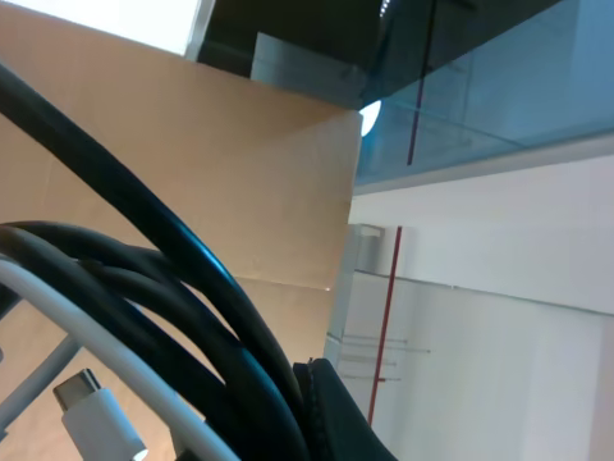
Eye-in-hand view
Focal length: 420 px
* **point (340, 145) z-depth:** 3 feet
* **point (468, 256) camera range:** 8 feet
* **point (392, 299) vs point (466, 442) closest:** point (466, 442)
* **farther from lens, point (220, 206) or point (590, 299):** point (590, 299)
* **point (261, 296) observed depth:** 3 feet
